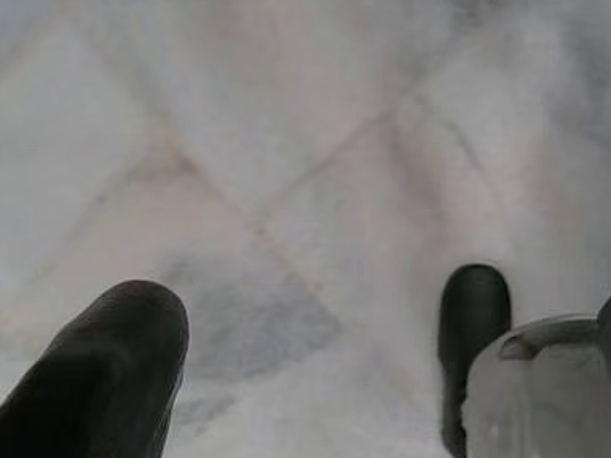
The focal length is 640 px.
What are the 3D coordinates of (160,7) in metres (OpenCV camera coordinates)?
(-0.126, -0.193, 0.593)

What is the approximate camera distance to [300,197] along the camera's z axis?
59.7cm

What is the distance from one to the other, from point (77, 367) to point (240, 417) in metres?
0.554

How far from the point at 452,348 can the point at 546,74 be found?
0.856 feet

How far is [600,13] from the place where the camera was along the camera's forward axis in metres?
0.572

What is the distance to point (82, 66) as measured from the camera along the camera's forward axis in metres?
0.600

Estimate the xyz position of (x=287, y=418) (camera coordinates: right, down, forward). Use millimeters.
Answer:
(-16, 180, 598)

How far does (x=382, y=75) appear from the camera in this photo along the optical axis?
0.585 metres

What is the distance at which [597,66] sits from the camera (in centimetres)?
57.3

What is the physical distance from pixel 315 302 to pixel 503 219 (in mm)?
190

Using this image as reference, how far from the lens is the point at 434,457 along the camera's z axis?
1.932ft

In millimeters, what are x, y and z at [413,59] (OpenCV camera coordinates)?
(98, -149, 582)

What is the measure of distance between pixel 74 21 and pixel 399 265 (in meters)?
0.362

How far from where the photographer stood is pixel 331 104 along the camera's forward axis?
1.938 ft

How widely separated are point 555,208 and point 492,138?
0.087m

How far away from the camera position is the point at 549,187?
0.581m

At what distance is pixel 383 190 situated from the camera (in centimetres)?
59.2

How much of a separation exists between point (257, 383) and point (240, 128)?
0.774ft
